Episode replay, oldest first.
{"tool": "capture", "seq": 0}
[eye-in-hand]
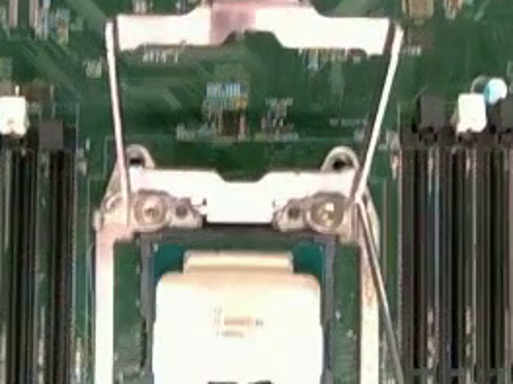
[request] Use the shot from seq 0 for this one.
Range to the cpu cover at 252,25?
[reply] approx. 155 mm
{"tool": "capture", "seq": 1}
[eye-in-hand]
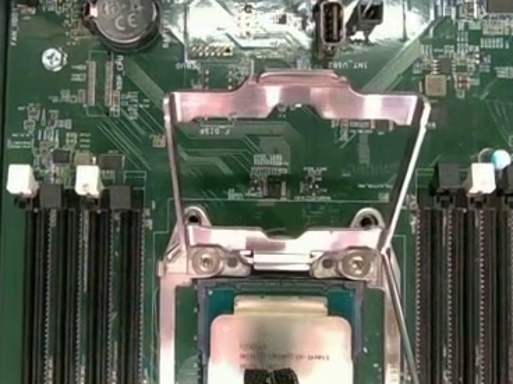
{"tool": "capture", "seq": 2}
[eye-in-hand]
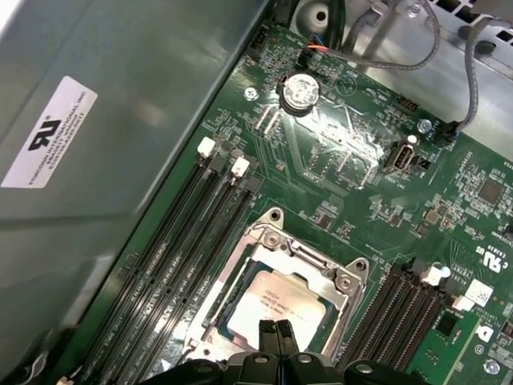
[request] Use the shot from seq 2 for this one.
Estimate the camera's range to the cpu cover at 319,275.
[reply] approx. 185 mm
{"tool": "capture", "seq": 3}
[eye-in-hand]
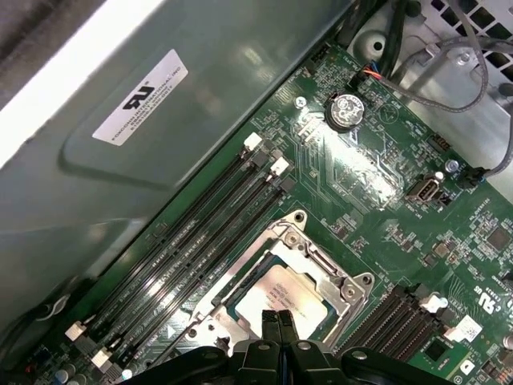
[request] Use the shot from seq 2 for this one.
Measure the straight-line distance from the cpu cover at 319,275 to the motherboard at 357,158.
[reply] approx. 69 mm
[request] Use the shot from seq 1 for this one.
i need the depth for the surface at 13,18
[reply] approx. 176 mm
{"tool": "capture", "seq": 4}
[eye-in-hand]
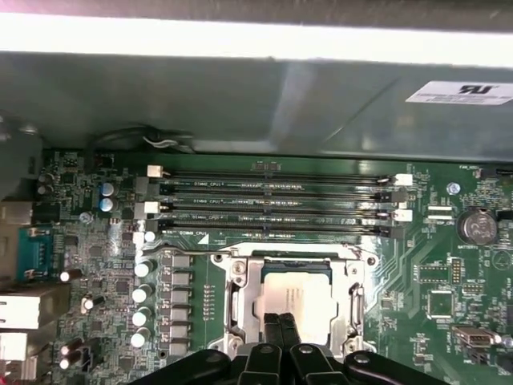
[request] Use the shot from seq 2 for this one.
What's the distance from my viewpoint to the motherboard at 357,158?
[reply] approx. 195 mm
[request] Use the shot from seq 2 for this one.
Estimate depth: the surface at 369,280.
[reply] approx. 192 mm
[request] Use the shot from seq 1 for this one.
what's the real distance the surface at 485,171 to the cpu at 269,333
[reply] approx. 79 mm
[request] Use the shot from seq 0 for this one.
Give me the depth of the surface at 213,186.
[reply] approx. 203 mm
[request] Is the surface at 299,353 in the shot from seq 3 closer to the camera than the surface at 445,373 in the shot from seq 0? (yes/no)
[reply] yes
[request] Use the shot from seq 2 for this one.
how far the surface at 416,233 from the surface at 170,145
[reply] approx. 144 mm
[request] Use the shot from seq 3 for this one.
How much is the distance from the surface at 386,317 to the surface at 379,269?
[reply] approx. 28 mm
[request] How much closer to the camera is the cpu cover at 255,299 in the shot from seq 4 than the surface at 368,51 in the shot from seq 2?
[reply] 28 mm
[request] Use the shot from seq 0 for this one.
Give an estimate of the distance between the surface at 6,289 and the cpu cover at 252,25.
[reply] approx. 102 mm
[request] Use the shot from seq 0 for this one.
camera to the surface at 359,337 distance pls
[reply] approx. 214 mm
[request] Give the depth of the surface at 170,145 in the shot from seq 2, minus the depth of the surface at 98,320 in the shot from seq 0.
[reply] -32 mm
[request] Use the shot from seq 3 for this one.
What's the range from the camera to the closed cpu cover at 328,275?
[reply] approx. 186 mm
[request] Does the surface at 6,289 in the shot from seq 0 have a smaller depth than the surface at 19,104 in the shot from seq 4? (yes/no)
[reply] no
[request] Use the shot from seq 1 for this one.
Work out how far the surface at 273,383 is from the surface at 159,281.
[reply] approx. 52 mm
